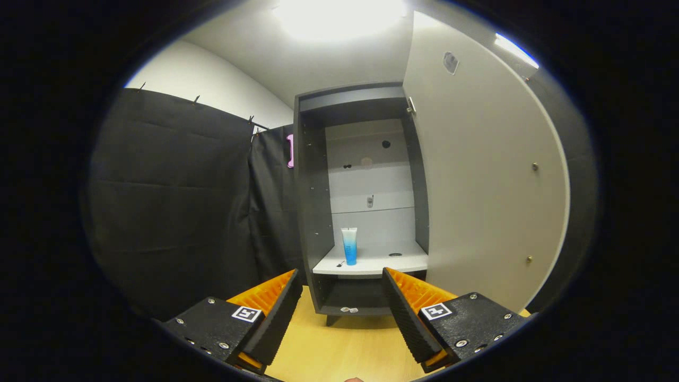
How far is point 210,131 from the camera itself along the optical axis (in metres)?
0.83

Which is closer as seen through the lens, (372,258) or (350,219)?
(372,258)

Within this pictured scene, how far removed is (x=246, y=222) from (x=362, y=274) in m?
0.91

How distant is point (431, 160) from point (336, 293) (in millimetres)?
613

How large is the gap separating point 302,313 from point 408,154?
883 mm

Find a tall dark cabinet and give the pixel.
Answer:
[360, 201]

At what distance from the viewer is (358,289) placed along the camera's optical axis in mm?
595

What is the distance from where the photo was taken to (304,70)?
1.61 metres

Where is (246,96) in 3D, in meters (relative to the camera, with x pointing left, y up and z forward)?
(1.098, 1.323, 1.411)

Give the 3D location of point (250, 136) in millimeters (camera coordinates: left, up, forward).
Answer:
(776, 587, 1219)

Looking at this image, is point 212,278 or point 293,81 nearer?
point 212,278

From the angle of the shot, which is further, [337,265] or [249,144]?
[249,144]

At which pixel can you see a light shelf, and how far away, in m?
(392, 262), 0.462 m

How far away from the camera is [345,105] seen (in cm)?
49.3

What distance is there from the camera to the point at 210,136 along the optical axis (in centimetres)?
83.7

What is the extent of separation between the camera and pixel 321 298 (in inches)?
19.49

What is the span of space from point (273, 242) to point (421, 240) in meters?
0.89

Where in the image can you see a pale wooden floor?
(345, 350)

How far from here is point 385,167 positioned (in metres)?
0.68

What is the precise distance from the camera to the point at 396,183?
2.189ft

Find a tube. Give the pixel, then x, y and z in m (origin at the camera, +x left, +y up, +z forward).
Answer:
(349, 245), at (-0.017, -0.154, 0.469)
